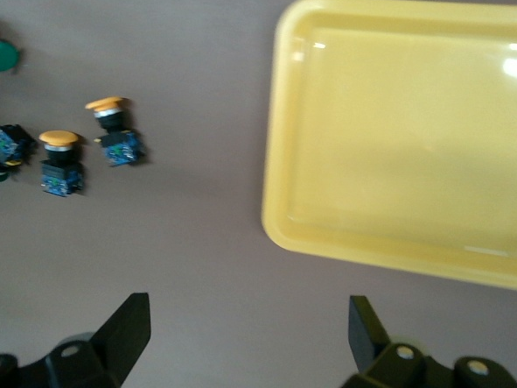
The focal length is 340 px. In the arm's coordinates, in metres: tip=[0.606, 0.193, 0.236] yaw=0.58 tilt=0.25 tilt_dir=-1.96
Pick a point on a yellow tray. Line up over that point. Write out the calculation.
Yellow tray: at (409, 144)
Going straight down, the gripper lands at: (305, 179)
Gap right in the image ≈ 0.110 m
Gap up in the image ≈ 0.042 m
Image right, in the arm's axes = (cos(yaw), sin(yaw)) = (cos(0.58), sin(0.58)) = (0.836, 0.548)
Image up, in the arm's axes = (-sin(yaw), cos(yaw)) = (-0.548, 0.836)
Move = gap right * image right + gap up * image up = 0.110 * (0.836, 0.548) + 0.042 * (-0.548, 0.836) = (0.069, 0.095) m
Target = tip + move = (0.606, 0.193) + (0.069, 0.095) = (0.675, 0.288) m
Distance to move = sqrt(0.069^2 + 0.095^2) = 0.117 m
Lined up to begin with (within 0.02 m)? 0.117 >= 0.02, so no
